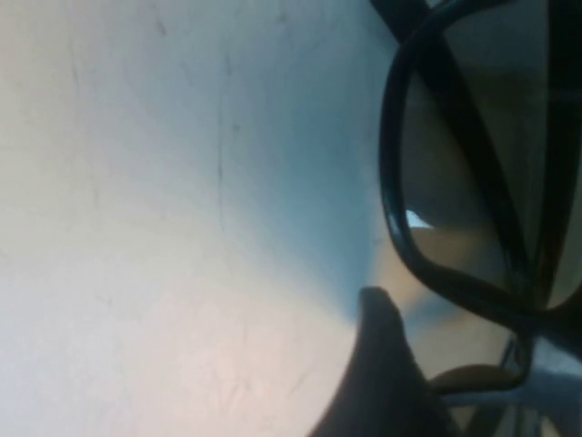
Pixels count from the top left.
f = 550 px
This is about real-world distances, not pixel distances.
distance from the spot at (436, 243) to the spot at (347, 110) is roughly four centimetres
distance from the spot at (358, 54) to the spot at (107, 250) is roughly seven centimetres
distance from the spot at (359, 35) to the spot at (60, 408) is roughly eleven centimetres
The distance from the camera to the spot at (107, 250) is twelve centimetres.
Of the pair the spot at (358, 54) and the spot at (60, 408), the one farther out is the spot at (60, 408).
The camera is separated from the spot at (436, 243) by twelve centimetres.
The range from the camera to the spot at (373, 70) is eleven centimetres.
